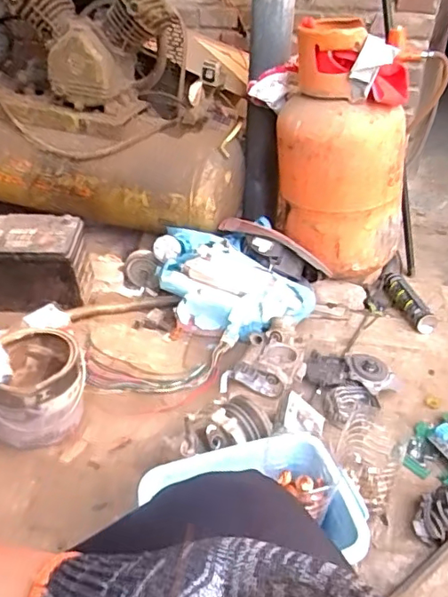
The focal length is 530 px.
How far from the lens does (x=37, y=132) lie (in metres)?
1.272

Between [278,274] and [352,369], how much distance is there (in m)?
0.286

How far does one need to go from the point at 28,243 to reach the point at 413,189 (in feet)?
3.733

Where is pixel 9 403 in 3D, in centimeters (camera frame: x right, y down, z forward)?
(-34.6, 16.9, 89.5)

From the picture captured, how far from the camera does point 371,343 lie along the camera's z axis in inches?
46.12

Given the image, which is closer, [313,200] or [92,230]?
[313,200]

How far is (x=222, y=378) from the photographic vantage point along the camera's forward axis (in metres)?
1.094

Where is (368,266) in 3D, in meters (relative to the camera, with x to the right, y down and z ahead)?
(0.358, -0.078, 1.279)

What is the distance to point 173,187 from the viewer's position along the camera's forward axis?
48.50 inches

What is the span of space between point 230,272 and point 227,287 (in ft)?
0.116

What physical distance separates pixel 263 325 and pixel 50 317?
0.443m

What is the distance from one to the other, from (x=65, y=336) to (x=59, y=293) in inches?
10.61

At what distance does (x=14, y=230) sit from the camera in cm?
116.5

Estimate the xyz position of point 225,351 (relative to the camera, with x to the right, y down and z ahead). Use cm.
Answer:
(0.4, 11.2, 114.5)

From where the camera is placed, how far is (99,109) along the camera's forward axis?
4.048ft

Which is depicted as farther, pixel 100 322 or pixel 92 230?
pixel 92 230

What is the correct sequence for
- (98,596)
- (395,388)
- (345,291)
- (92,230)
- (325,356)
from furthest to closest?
(92,230) → (345,291) → (325,356) → (395,388) → (98,596)

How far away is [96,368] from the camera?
1.130 m

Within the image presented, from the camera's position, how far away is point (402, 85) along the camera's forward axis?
107.1cm

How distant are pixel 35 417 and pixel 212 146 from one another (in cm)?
69.6

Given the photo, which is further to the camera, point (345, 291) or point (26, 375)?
point (345, 291)

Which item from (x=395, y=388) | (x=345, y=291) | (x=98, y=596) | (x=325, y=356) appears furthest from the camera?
(x=345, y=291)

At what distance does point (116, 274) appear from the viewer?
1378 mm
